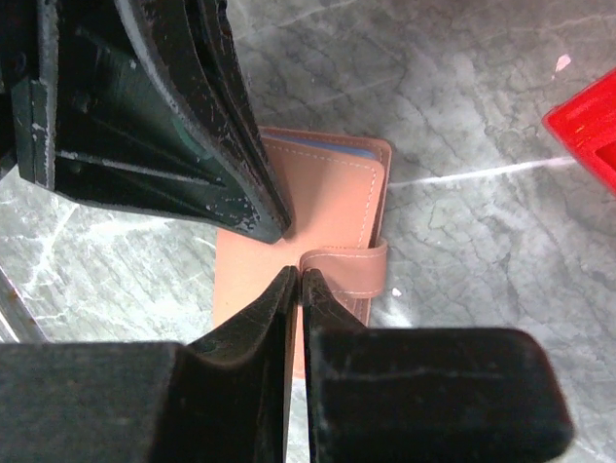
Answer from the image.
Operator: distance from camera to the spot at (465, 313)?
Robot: 0.165 m.
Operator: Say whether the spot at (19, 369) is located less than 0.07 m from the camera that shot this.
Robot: Yes.
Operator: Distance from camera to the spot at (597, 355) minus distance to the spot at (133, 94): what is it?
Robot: 0.046 m.
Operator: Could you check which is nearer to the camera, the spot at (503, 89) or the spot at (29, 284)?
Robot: The spot at (503, 89).
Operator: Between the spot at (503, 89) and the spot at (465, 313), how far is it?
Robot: 0.092 m.
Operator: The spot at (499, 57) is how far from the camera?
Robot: 0.135 m.
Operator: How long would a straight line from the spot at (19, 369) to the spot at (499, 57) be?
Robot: 0.157 m.
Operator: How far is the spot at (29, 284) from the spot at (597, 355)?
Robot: 0.339 m.
